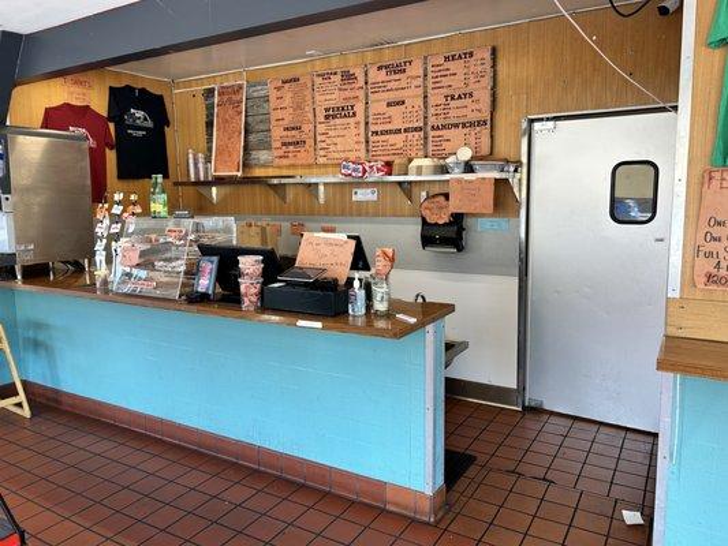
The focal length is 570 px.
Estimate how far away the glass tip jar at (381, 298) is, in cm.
259.2
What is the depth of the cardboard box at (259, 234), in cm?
481.6
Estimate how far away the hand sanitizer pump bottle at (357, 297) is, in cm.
257.2
